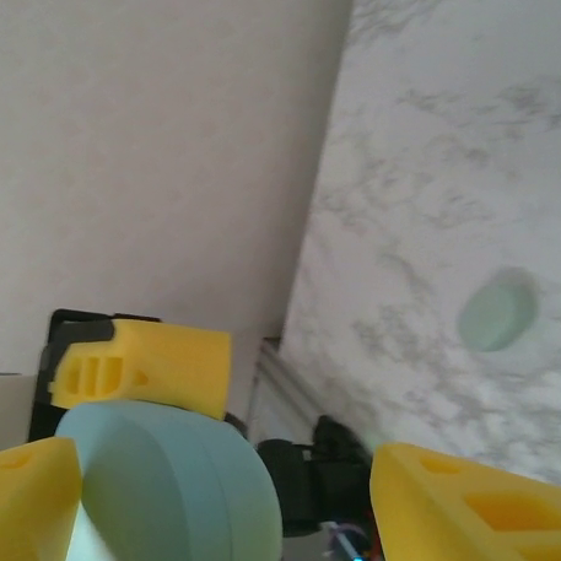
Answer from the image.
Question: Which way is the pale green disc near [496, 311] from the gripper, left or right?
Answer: right

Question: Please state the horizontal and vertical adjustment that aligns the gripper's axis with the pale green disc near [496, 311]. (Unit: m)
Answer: 0.220 meters right, then 0.124 meters down

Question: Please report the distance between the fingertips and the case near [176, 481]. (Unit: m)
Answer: about 0.018 meters

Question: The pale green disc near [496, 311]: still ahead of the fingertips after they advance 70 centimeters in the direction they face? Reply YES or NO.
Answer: NO

